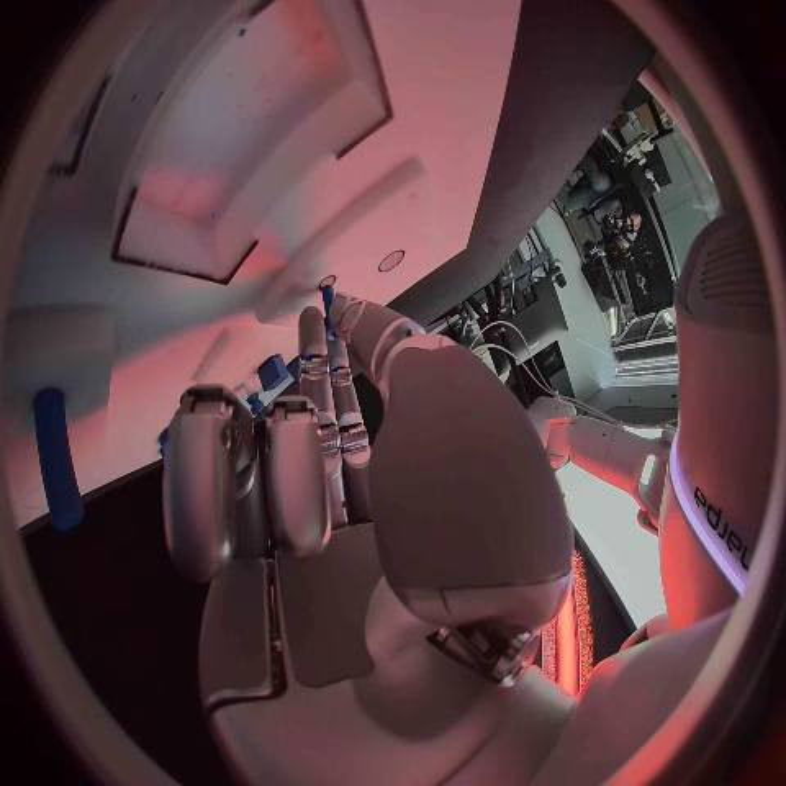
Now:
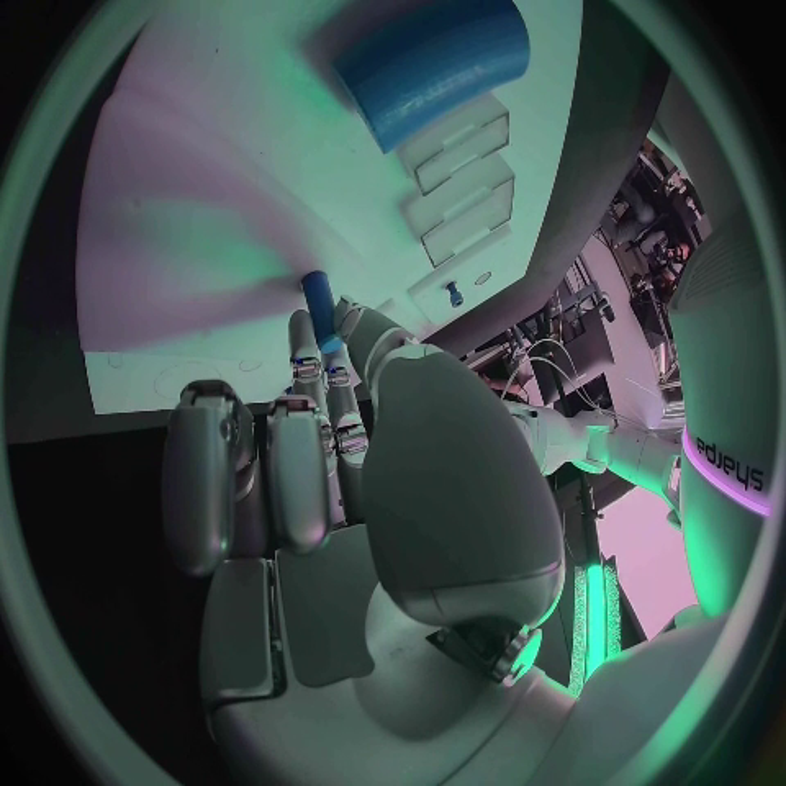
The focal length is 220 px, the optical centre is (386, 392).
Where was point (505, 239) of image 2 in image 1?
[419, 187]
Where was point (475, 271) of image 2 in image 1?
[372, 249]
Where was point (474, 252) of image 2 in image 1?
[354, 219]
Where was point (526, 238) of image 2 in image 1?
[464, 188]
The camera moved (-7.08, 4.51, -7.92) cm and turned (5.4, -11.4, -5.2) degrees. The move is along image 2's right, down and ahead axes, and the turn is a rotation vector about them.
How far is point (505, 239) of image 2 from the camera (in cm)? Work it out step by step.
In image 1: (419, 187)
Lens distortion: too large to triangulate
Depth by eye ≈ 17.4 cm
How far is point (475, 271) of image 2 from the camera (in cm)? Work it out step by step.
In image 1: (372, 249)
Lens distortion: too large to triangulate
Depth by eye ≈ 20.7 cm
